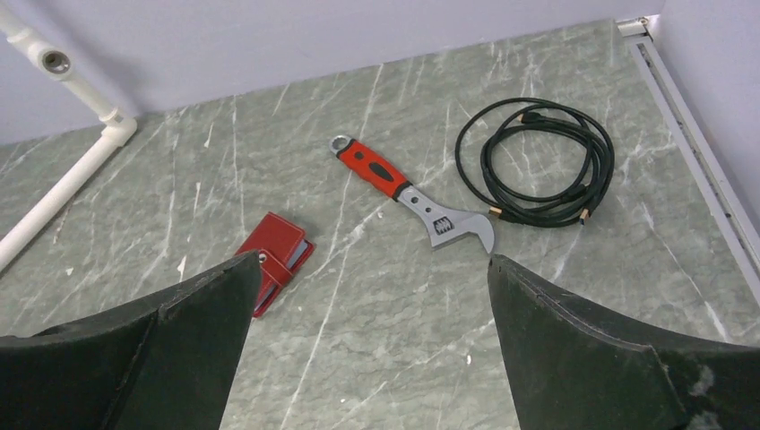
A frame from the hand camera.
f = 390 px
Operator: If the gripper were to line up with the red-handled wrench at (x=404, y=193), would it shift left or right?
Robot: Right.
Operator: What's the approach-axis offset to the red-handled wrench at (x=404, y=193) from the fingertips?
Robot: About 9.1 in.
